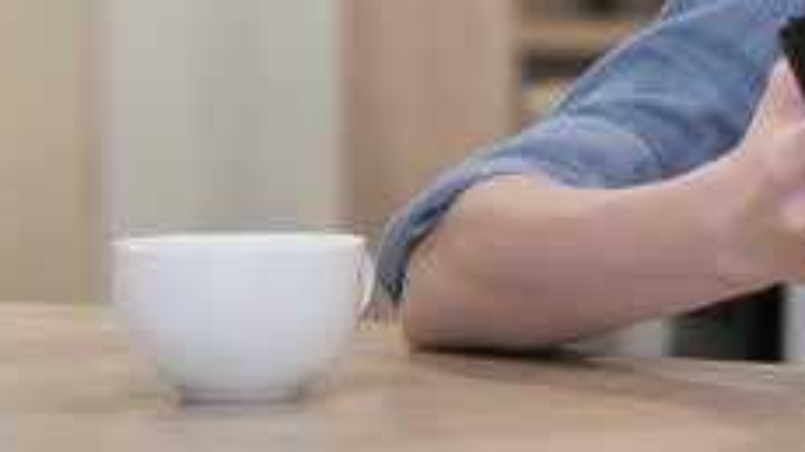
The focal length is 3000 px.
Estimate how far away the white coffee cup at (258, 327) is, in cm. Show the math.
Edge pixels: (113, 290), (372, 290)
Real size: about 11.5 cm
Size in pixels = 372 - 113 = 259 px
Distance = focal length * real size / size in pixels = 3000 * 11.5 / 259 = 133.2 cm
